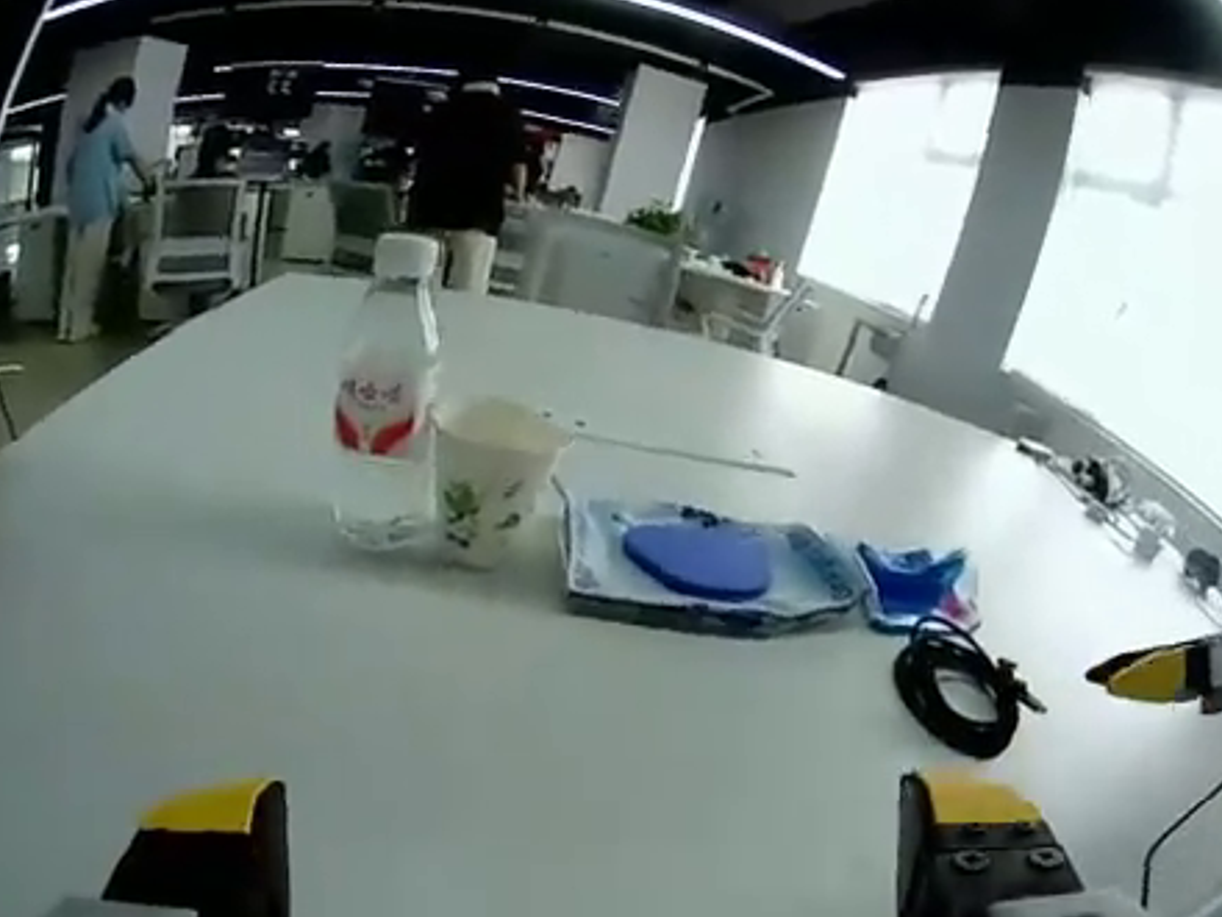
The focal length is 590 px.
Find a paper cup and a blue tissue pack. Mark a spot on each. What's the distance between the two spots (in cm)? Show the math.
Paper cup: at (498, 451), depth ≈ 29.6 cm
Blue tissue pack: at (645, 562), depth ≈ 36.9 cm
Gap across the image ≈ 10.2 cm
Depth gap = 36.9 − 29.6 = 7.3 cm
Straight-line distance = √(gap across the image² + depth gap²) = √(10.2² + 7.3²) = 12.5 cm
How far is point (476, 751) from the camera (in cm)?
23.4
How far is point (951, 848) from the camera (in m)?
0.07
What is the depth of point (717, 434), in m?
0.64
